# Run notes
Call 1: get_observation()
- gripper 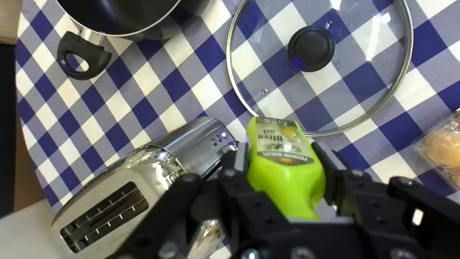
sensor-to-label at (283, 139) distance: 165 mm
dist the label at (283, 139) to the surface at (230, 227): 68 mm
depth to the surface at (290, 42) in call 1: 351 mm
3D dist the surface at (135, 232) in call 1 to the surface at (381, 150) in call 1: 387 mm
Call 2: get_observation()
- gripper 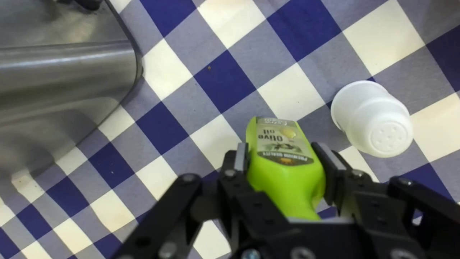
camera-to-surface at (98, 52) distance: 197 mm
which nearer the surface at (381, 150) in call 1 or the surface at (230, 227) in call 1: The surface at (230, 227) in call 1
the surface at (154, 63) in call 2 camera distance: 252 mm
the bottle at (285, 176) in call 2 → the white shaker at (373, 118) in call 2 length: 69 mm
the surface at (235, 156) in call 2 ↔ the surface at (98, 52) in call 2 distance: 134 mm
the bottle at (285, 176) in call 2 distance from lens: 134 mm
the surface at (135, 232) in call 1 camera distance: 88 mm
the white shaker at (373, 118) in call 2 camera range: 158 mm
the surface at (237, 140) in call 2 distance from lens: 255 mm
